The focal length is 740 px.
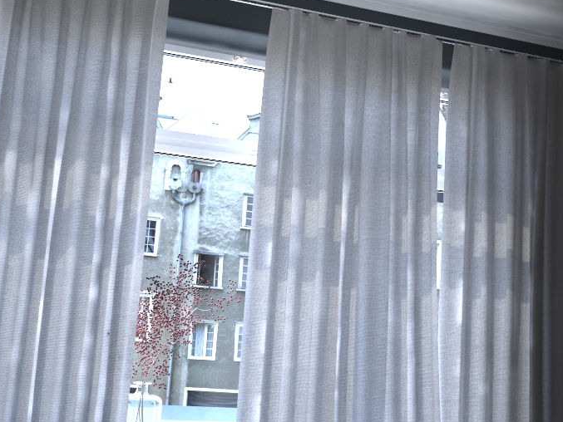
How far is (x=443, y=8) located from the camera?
11.9 ft

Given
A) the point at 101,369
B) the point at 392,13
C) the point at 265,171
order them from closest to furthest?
the point at 101,369, the point at 265,171, the point at 392,13

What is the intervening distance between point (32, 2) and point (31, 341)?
1.32m

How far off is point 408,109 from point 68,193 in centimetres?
156

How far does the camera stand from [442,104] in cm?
387

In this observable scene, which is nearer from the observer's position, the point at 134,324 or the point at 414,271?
the point at 134,324

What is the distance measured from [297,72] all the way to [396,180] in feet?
2.11

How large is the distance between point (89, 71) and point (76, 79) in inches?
3.4

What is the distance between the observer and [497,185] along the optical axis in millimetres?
3394

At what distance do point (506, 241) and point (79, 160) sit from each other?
6.30 feet

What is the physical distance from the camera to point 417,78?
3.41 metres

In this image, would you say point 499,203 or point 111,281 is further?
point 499,203

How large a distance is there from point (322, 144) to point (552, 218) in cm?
120

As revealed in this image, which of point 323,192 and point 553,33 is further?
point 553,33

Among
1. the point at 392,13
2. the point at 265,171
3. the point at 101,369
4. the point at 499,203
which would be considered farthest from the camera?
the point at 392,13

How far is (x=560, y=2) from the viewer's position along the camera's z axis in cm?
349

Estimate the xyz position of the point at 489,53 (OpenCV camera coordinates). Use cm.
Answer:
(99, -75, 353)

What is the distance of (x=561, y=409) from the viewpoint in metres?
3.33

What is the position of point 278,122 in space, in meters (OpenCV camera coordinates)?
(-0.01, -0.38, 3.17)

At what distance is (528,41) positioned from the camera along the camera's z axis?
150 inches

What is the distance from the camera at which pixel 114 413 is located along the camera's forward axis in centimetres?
277

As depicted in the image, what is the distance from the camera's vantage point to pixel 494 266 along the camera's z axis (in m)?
3.33

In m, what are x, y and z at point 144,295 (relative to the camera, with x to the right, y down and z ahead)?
(-0.61, 0.38, 3.28)
